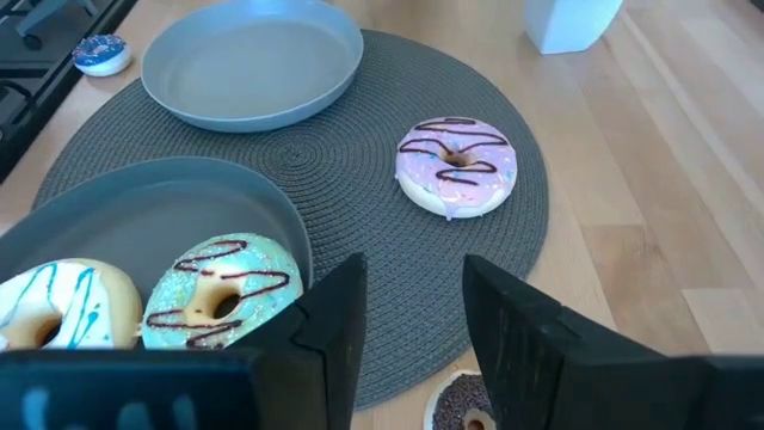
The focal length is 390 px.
In the approach direction, what's the distance between the fingertips and the tiny dark donut at (464,407)? -> The tiny dark donut at (464,407) is 43 mm ahead.
Move the end effector until it points at the tiny dark donut at (464,407) — how far in each direction, sideways and vertical? -> You'd go 29 mm to the right and 93 mm down.
If the gripper moves 120 mm in the direction it points, is it still short of the cream donut at (48,306), or not? Answer yes or no. -> No
For the fingers to point straight at the cream donut at (48,306), how much horizontal and vertical travel is needed? -> 177 mm to the left and 55 mm down.
